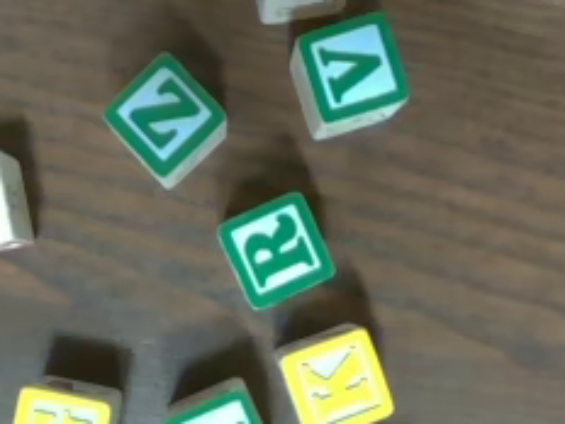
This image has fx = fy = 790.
Query: If the green-framed cube at column 166, row 120 tows the yellow cube at column 329, row 364 behind it, which way is the pair heading in the image, right or left?
Result: left
Query: With y measured upward from the image's bottom edge, is the y of the yellow cube at column 329, row 364 greater than the y of the green-framed cube at column 166, row 120?
Result: no
Query: Which way, leftward or rightward in the camera's view, must the yellow cube at column 329, row 364 be slid to knock into the green-framed cube at column 166, row 120?
Result: leftward
